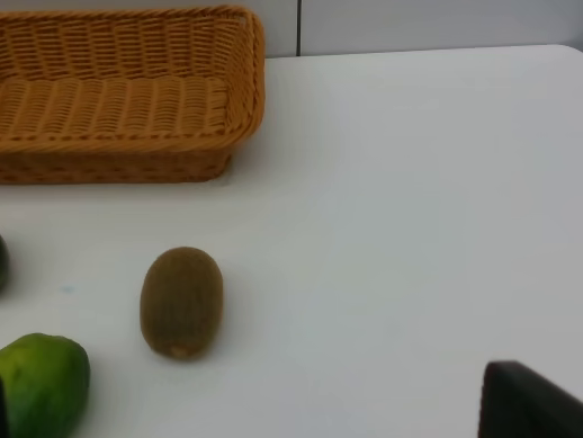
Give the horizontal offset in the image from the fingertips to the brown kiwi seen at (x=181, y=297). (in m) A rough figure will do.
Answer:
left 0.03 metres
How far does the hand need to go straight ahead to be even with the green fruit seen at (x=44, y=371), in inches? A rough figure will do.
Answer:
9 inches
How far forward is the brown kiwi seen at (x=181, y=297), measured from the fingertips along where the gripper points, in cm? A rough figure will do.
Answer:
28 centimetres
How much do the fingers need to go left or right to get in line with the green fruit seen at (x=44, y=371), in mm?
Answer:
left 102 millimetres
